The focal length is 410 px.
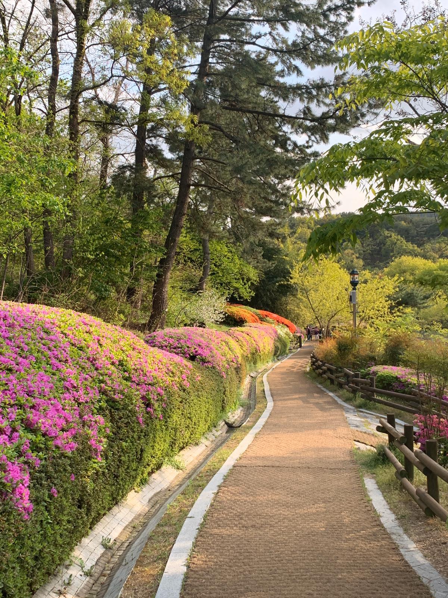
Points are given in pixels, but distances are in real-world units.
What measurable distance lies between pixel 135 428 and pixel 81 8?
13.8 metres

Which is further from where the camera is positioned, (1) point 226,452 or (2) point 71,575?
(1) point 226,452

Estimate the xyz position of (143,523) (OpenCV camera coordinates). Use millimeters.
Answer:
(-919, 2556, 4680)

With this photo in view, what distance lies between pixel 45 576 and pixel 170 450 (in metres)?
3.30

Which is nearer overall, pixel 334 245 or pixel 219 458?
pixel 334 245

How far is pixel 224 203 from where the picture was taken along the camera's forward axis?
1517 cm

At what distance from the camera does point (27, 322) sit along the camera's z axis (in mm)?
4594

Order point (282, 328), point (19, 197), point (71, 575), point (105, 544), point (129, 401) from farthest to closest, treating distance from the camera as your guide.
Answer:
point (282, 328) → point (19, 197) → point (129, 401) → point (105, 544) → point (71, 575)

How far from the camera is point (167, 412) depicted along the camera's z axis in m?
5.89

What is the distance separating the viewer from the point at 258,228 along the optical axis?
49.3 feet

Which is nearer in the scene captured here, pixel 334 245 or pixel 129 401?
pixel 334 245

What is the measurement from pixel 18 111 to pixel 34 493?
11322 mm

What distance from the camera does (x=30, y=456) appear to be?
299 centimetres

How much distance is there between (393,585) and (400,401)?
9.59 m

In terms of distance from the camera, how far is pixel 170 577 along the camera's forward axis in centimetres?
325

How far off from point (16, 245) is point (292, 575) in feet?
31.7

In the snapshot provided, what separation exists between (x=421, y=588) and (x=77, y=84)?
14243 millimetres

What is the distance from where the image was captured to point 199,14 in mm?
15141

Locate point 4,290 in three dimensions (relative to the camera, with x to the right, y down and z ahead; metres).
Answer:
(-6.23, -0.25, 11.63)

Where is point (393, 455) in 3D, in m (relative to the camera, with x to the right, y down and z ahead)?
(2.30, 2.12, 5.55)

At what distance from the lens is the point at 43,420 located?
332 centimetres

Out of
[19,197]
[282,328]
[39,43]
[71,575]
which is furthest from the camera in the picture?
[282,328]

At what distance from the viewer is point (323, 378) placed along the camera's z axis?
650 inches
